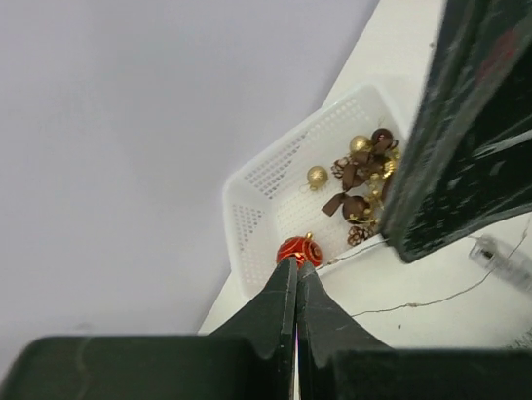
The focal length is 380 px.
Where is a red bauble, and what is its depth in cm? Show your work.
Position in the image: (300, 248)
Endpoints: (278, 250), (320, 250)
Apparent size = 320 - 278 = 42 px
Actual size ~ 6.8 cm
Distance from the camera = focal length * actual size / apparent size = 380 * 6.8 / 42 = 61.5 cm
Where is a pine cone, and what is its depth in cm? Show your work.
Position in the image: (357, 231)
Endpoints: (347, 240), (369, 227)
Apparent size = sqrt((369 - 347)**2 + (240 - 227)**2) = 26 px
Actual size ~ 4.0 cm
Distance from the camera = focal length * actual size / apparent size = 380 * 4.0 / 26 = 58.5 cm
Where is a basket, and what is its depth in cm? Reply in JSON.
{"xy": [270, 206], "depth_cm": 76.6}
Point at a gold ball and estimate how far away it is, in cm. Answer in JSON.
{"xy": [318, 175], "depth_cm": 68.5}
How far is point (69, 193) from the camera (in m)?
0.546
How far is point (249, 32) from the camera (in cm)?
63.7
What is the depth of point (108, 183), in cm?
57.8
